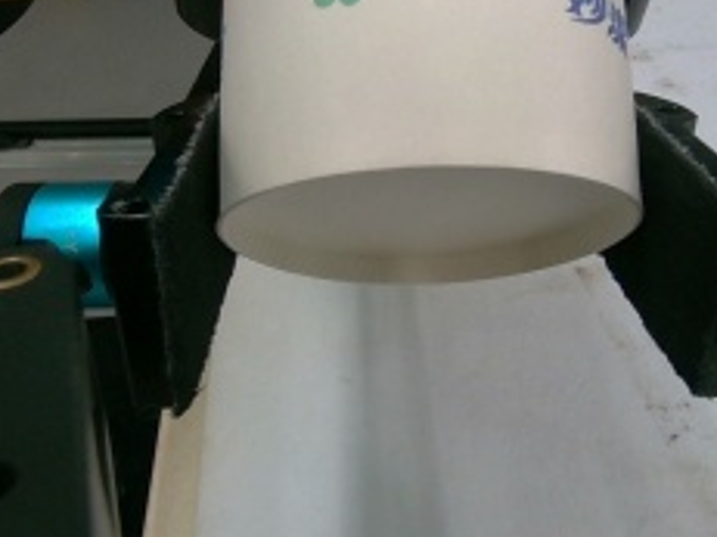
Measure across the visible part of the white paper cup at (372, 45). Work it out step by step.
Actual size ≈ 4.9 cm
Opposite edges: (225, 45), (625, 45)
Apparent size = 625 − 225 = 400 px
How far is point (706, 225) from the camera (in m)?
0.078
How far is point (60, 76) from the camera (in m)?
1.853
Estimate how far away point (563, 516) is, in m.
0.188
